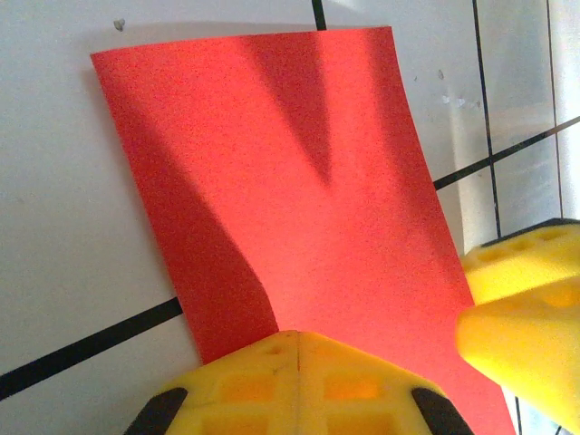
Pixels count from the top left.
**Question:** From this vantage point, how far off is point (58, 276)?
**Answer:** 63mm

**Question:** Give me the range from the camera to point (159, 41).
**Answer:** 73mm

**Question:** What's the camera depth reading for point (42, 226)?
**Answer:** 62mm

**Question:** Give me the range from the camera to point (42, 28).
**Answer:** 61mm

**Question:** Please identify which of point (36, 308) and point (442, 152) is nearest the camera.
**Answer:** Point (36, 308)

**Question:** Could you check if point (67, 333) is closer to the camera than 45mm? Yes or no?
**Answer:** No

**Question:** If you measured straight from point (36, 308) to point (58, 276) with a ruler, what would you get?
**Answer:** 6mm

